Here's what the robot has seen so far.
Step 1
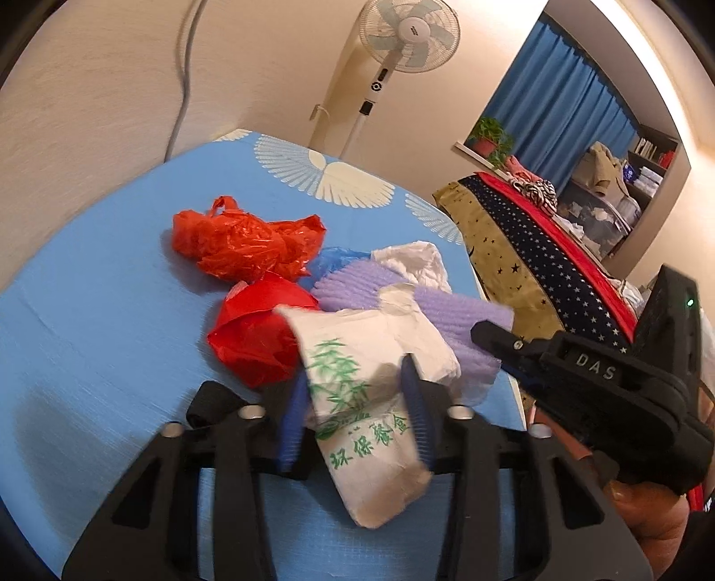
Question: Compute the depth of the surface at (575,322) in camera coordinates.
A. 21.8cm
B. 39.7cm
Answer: B. 39.7cm

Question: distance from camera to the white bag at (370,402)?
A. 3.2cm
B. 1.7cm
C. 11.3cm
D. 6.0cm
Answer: C. 11.3cm

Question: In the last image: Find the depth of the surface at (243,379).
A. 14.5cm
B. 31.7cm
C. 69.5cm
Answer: A. 14.5cm

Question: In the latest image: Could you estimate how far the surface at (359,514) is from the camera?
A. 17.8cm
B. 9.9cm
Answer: B. 9.9cm

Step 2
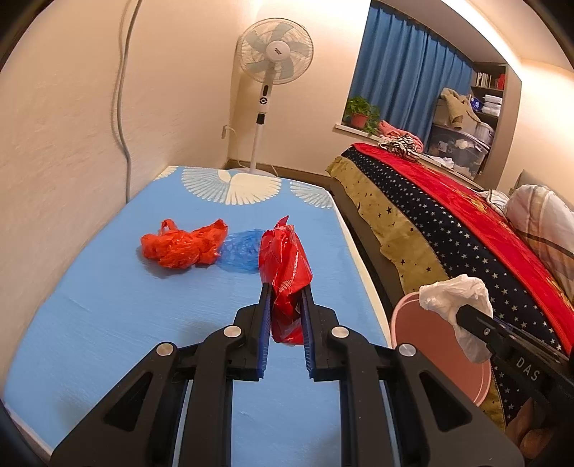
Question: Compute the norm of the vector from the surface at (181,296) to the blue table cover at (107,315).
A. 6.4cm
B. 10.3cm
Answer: B. 10.3cm

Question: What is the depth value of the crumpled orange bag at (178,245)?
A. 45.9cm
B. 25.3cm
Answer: B. 25.3cm

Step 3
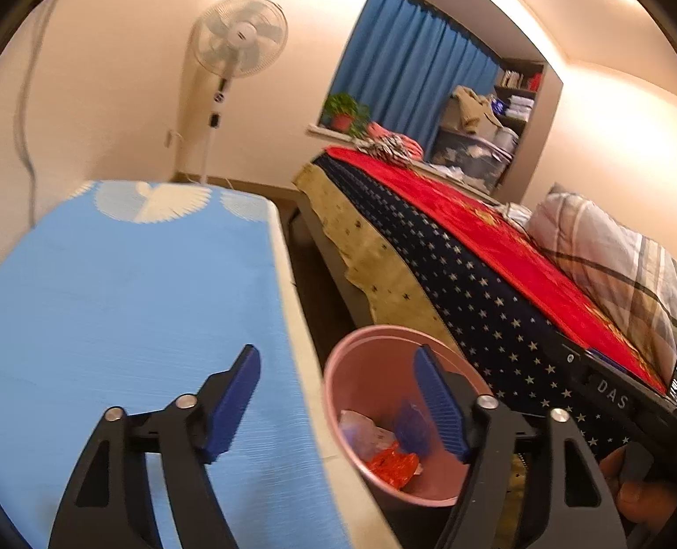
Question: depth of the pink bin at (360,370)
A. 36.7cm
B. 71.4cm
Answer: A. 36.7cm

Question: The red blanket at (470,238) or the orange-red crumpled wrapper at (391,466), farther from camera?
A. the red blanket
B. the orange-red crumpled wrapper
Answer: A. the red blanket

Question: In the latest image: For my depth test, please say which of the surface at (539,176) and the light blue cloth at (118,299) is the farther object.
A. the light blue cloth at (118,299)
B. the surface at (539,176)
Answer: B. the surface at (539,176)

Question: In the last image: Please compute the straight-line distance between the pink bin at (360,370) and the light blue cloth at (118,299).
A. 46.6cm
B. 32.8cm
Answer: B. 32.8cm

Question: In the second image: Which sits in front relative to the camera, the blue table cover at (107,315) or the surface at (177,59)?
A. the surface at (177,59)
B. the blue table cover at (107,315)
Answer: B. the blue table cover at (107,315)

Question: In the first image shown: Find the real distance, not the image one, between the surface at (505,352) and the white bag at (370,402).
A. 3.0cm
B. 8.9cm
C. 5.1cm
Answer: B. 8.9cm

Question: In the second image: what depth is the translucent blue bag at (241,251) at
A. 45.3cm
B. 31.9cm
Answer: B. 31.9cm

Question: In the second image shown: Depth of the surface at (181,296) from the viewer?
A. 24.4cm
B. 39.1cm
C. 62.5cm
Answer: A. 24.4cm

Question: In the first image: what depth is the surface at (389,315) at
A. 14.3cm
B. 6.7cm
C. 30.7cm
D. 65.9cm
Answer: A. 14.3cm

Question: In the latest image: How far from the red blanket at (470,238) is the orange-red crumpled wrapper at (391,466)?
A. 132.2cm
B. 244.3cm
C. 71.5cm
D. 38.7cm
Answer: D. 38.7cm

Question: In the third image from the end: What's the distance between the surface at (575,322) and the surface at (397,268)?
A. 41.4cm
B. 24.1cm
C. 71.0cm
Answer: A. 41.4cm

